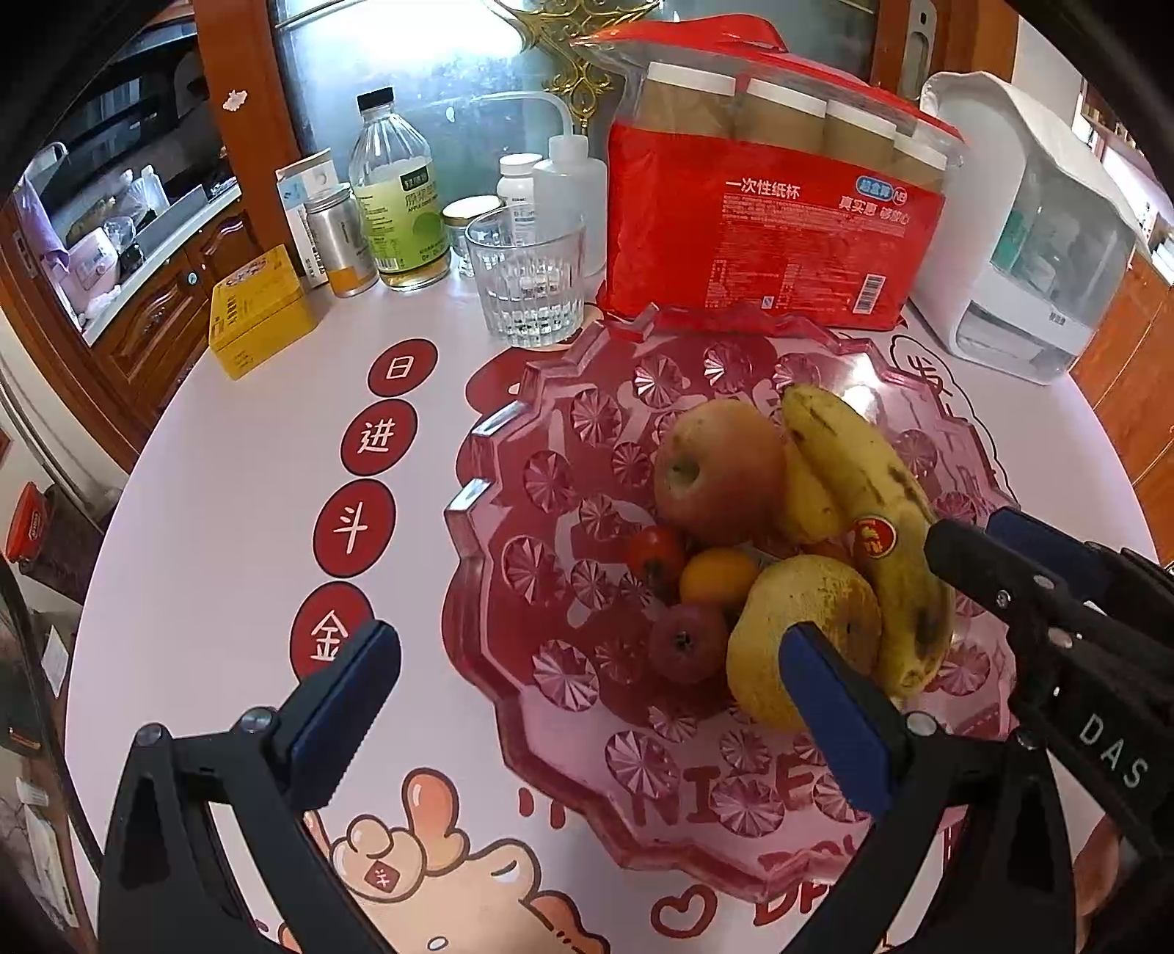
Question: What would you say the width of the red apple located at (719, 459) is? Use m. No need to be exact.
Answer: roughly 0.06 meters

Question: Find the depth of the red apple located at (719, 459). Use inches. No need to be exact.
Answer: roughly 7 inches

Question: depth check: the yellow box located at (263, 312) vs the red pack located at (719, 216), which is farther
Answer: the yellow box

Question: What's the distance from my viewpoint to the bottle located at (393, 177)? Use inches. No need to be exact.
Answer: roughly 11 inches

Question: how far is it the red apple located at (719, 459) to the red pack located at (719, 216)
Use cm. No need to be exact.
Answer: roughly 17 centimeters

